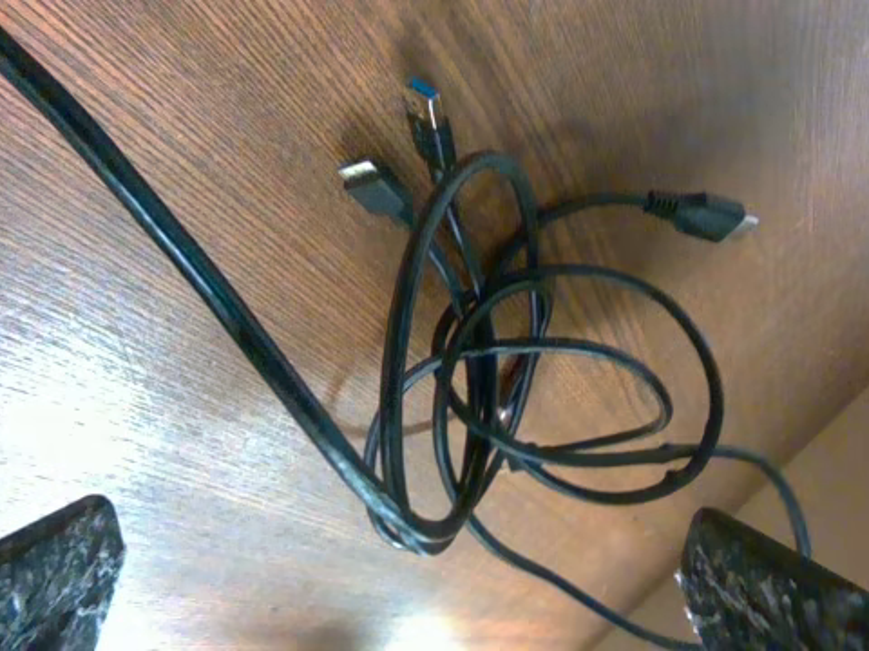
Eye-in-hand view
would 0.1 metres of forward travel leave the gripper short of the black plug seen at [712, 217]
Yes
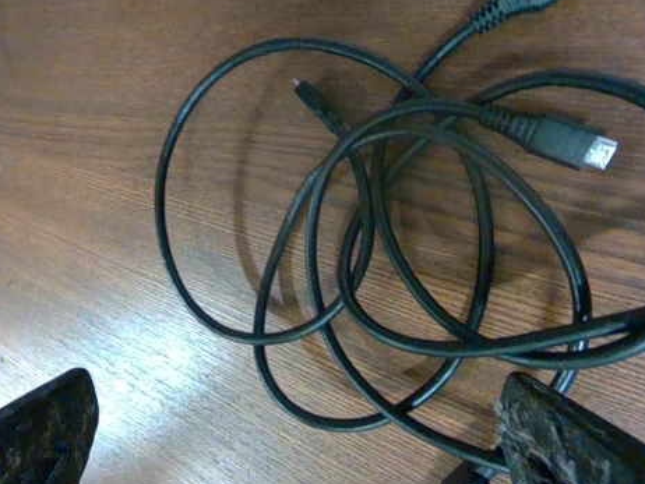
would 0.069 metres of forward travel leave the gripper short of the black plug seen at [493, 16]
Yes
